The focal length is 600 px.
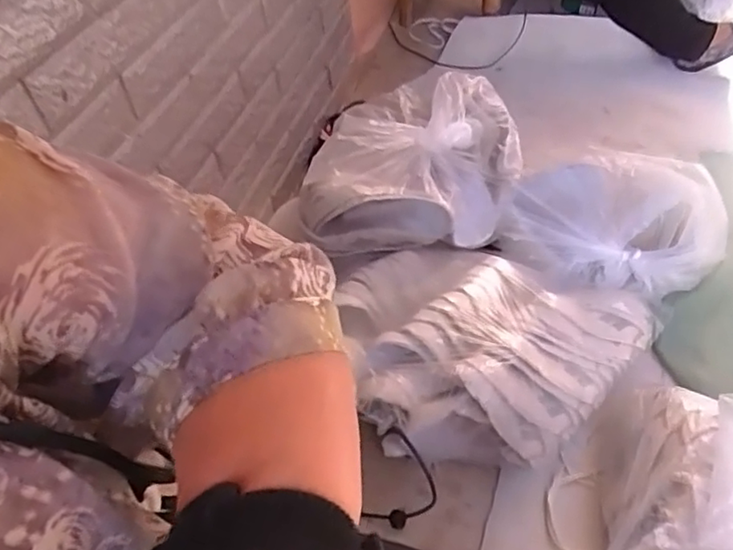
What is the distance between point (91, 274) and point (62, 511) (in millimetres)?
77

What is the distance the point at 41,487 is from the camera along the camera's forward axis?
7.81 inches

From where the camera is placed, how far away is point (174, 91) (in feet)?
2.582

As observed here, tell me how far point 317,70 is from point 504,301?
69.7cm

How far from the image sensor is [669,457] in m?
0.742

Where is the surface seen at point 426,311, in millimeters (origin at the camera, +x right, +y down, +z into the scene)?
(82, 48, 809)

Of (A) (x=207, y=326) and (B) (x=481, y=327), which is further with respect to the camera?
(B) (x=481, y=327)

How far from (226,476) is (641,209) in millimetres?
812

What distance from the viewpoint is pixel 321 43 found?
1257mm

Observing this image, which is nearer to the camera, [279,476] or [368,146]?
[279,476]

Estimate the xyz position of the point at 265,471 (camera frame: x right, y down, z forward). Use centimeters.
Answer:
(-3.1, 6.0, 18.9)

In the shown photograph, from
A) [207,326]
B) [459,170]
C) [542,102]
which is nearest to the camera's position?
[207,326]

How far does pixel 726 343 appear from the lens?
96.6cm

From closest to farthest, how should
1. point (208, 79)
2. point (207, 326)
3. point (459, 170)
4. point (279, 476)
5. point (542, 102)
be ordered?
point (279, 476) → point (207, 326) → point (208, 79) → point (459, 170) → point (542, 102)

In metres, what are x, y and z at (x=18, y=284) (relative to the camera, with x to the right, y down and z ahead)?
(-0.106, 0.003, 0.192)

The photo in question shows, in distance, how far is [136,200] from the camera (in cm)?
23.1

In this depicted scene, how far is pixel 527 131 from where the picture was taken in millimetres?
1528

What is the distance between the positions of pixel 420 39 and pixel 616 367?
1.176 meters

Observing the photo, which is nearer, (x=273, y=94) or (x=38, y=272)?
(x=38, y=272)

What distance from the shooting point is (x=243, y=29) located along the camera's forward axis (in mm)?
944

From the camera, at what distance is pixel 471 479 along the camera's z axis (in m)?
0.836

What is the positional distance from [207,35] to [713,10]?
153.1cm

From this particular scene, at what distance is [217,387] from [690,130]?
59.82 inches
